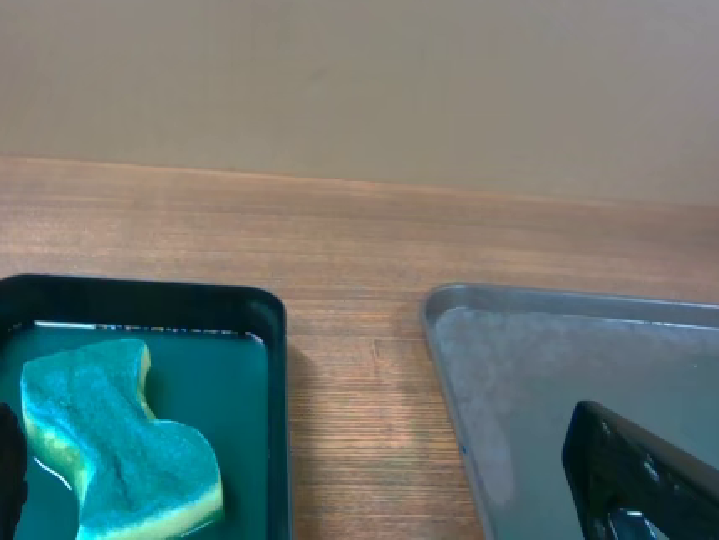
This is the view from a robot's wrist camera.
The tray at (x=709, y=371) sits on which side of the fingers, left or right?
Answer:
Pretty sure it's right.
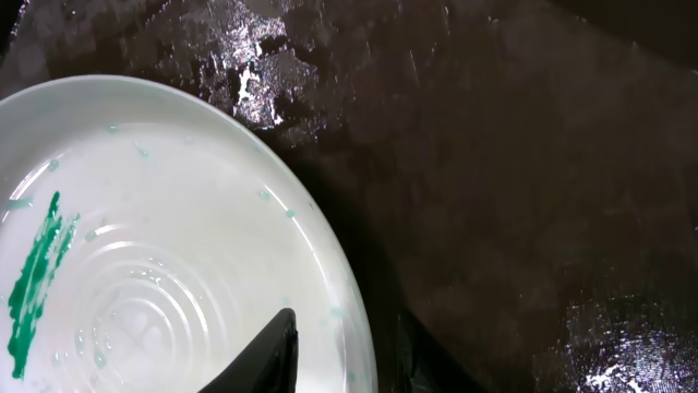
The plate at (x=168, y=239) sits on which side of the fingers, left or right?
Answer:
Pretty sure it's left.
